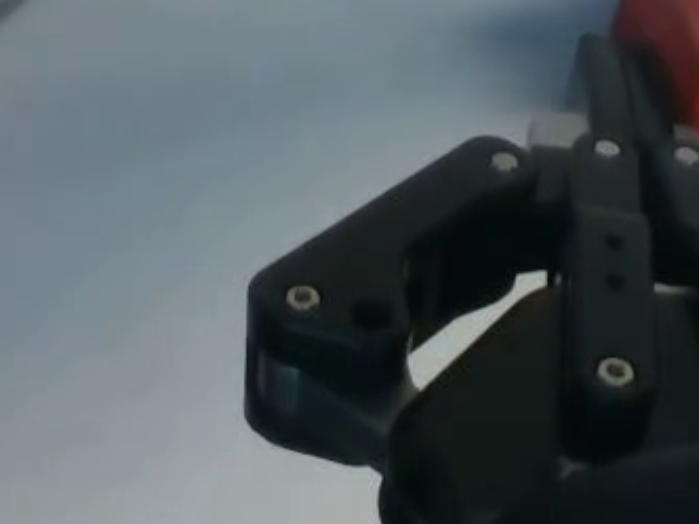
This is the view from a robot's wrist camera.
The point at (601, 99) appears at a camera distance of 0.218 meters.
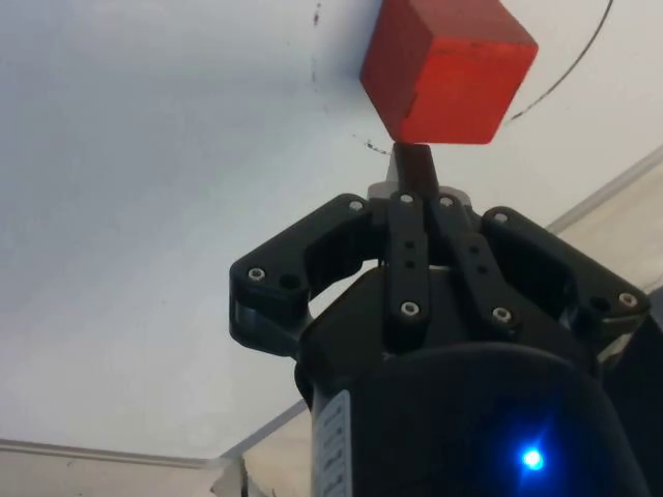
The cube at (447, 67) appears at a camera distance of 0.244 meters.
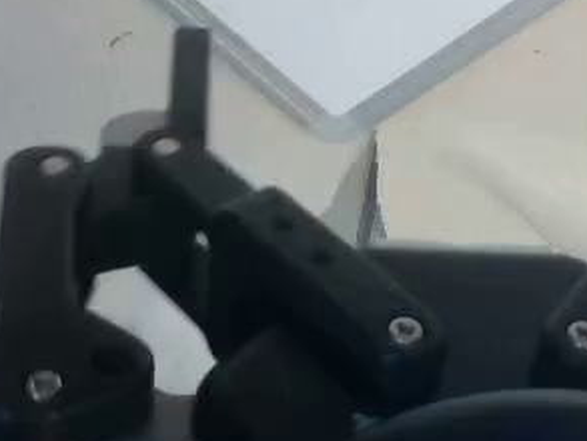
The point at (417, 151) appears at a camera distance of 0.709 meters.
